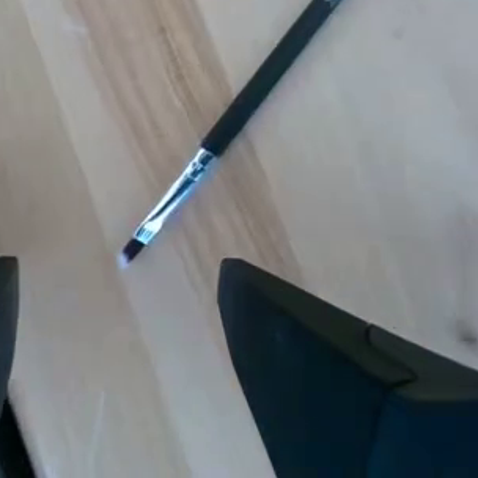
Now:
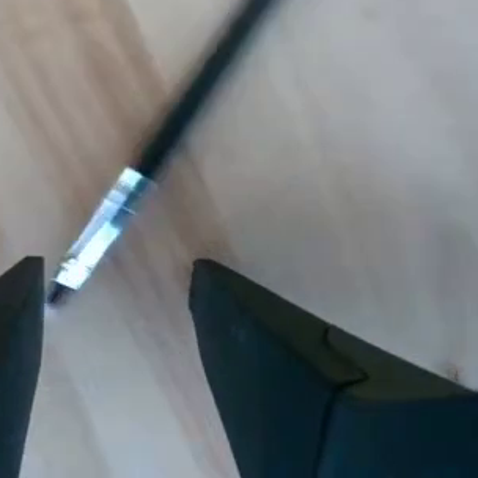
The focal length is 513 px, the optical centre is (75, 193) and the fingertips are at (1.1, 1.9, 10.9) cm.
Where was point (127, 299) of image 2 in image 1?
[189, 253]
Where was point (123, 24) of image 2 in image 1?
[200, 38]
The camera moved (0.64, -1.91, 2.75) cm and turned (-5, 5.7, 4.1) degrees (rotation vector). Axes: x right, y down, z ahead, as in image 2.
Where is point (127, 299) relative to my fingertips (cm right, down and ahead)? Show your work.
Same point in image 1: (189, 253)
Lens distortion: small
Without the rotation = (189, 253) rotated by (5, -5.7, -4.1) degrees = (138, 201)
Disparity in y = 201 − 299 = -98 px
Pixels from centre = 201 − 193 = 8 px
Depth = (focal length × move down − pixels from centre × move ahead) ÷ disparity = (513 × (-1.91) − 8 × 2.75) ÷ (-98) = (-979.83 − 22) ÷ (-98) = -1001.83 ÷ (-98) = 10.2 cm
Right of the camera = (x − centre x) × depth ÷ focal length = (127 − 75) × 10.2 ÷ 513 = 1.0 cm
Down from the camera = (y − centre y) × depth ÷ focal length = (299 − 193) × 10.2 ÷ 513 = 2.1 cm
From the fingertips = (right, down, depth) − fingertips = (1.0, 2.1, 10.2) − (1.1, 1.9, 10.9) = (-0.1, 0.2, -0.7) cm
Between the fingers? yes
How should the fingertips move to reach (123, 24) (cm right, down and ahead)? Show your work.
Same point in image 1: (200, 38)
Lens distortion: small
Without the rotation = (200, 38) rotated by (5, -5.7, -4.1) degrees = (137, -16)
Disparity in y = -16 − 24 = -40 px
Pixels from centre = -16 − 193 = -209 px
Depth = (focal length × move down − pixels from centre × move ahead) ÷ disparity = (513 × (-1.91) − (-209) × 2.75) ÷ (-40) = (-979.83 − (-574.75)) ÷ (-40) = -405.08 ÷ (-40) = 10.1 cm
Right of the camera = (x − centre x) × depth ÷ focal length = (123 − 75) × 10.1 ÷ 513 = 0.9 cm
Down from the camera = (y − centre y) × depth ÷ focal length = (24 − 193) × 10.1 ÷ 513 = -3.3 cm
From the fingertips = (right, down, depth) − fingertips = (0.9, -3.3, 10.1) − (1.1, 1.9, 10.9) = (-0.2, -5.2, -0.8) cm
Between the fingers? no
